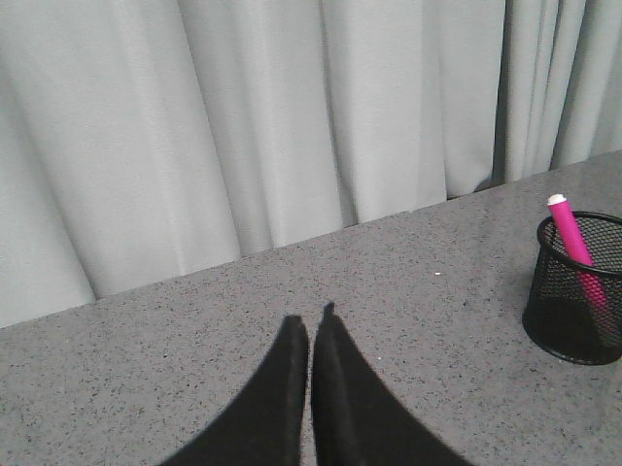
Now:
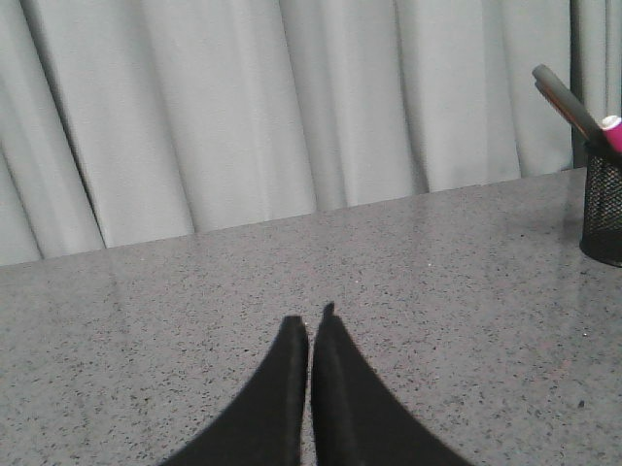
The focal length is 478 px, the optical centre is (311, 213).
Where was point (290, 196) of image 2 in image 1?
[208, 246]
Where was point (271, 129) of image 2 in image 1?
[182, 179]
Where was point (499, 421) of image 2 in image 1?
out of view
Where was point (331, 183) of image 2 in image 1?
[254, 220]
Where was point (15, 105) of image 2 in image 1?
out of view
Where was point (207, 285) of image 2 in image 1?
[126, 410]
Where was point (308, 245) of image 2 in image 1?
[239, 322]
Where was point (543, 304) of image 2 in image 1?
[505, 425]
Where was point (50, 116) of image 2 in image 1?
out of view
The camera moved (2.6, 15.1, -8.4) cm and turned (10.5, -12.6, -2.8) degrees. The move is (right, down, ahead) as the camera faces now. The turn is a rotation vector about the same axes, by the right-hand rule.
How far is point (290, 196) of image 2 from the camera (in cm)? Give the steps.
In image 1: (208, 246)
Lens distortion: small
Corrected for the turn = (208, 246) rotated by (-10.5, 12.6, 2.8) degrees = (310, 332)
Shift in y = 332 − 196 = 136 px
Pixels from centre = 332 − 213 = 119 px
Depth = (focal length × move down − pixels from centre × move ahead) / shift = (478 × 15.1 − 119 × (-8.4)) / 136 = (7217.8 − (-999.6)) / 136 = 8217.4 / 136 = 60.4 cm
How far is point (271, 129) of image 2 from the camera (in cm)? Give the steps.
In image 1: (182, 179)
Lens distortion: small
Corrected for the turn = (182, 179) rotated by (-10.5, 12.6, 2.8) degrees = (290, 263)
Shift in y = 263 − 129 = 134 px
Pixels from centre = 263 − 213 = 50 px
Depth = (focal length × move down − pixels from centre × move ahead) / shift = (478 × 15.1 − 50 × (-8.4)) / 134 = (7217.8 − (-420)) / 134 = 7637.8 / 134 = 57.0 cm
